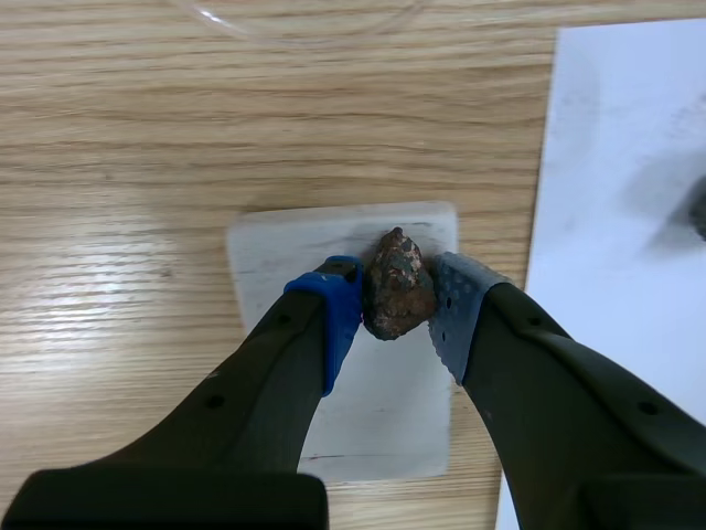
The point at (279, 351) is 45mm above the tabletop.
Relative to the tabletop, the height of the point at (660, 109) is 0mm.
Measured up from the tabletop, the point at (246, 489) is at 82mm.
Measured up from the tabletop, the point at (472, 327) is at 24mm.
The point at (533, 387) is 47mm above the tabletop.
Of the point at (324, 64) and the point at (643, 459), the point at (324, 64) is lower.
